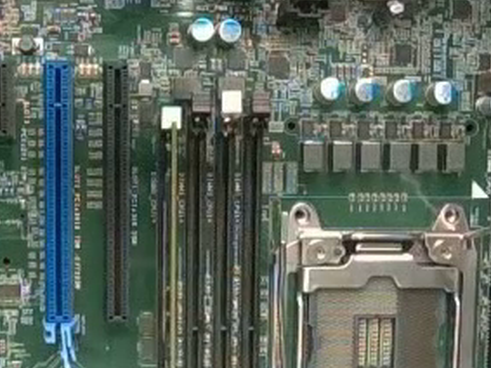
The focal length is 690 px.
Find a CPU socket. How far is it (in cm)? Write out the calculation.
Pixel: (379, 304)
Endpoints: (285, 336), (474, 338)
Apparent span = √((474 - 285)² + (338 - 336)²) = 189 px
Actual span ≈ 7.2 cm
Distance from the camera = focal length · actual span / apparent span = 690 · 7.2 / 189 = 26.3 cm
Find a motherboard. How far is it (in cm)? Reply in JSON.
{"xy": [160, 167], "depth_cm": 24.7}
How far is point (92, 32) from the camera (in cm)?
24.3
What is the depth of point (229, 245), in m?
0.25
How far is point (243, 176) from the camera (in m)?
0.25
